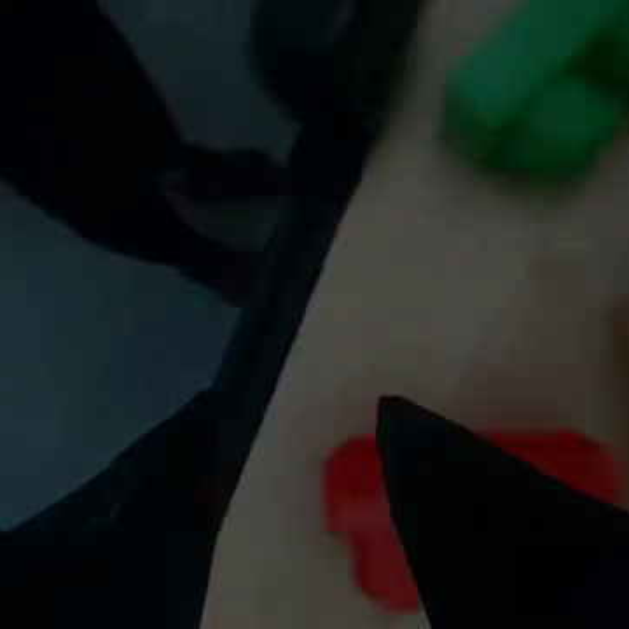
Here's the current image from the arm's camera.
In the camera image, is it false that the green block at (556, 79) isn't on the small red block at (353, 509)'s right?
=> yes
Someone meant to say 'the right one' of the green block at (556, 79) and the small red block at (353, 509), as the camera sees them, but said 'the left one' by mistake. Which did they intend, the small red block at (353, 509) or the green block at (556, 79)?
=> the green block
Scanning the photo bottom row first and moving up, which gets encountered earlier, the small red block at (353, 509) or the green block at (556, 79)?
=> the small red block
